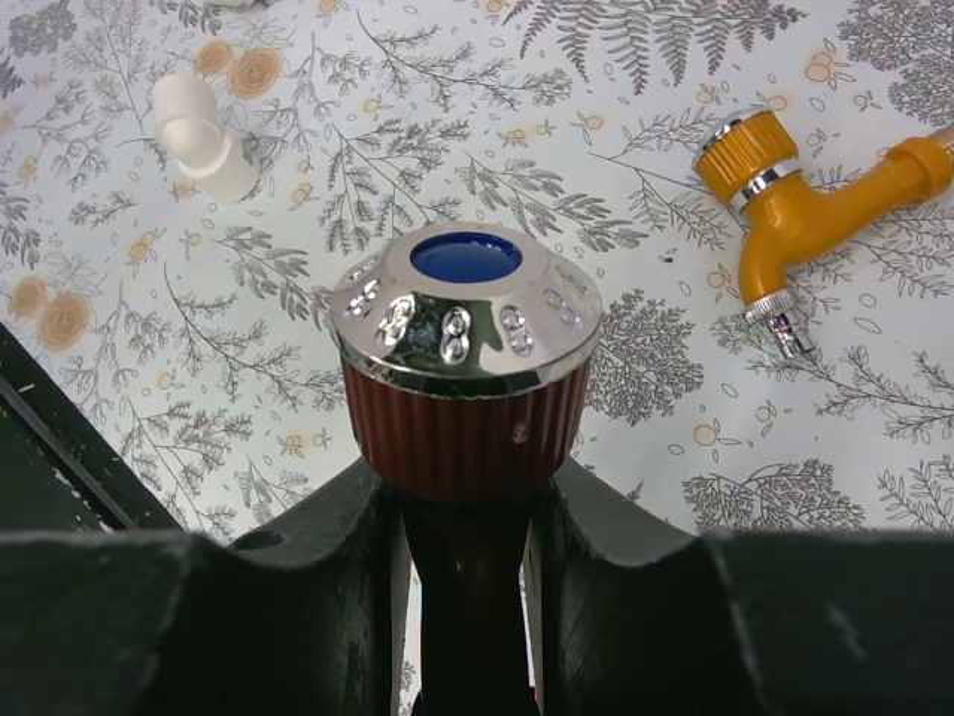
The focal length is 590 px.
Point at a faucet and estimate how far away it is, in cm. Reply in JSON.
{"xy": [747, 157], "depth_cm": 24.2}
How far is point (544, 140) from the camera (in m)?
0.311
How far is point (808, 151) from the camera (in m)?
0.272
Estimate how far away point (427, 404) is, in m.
0.072
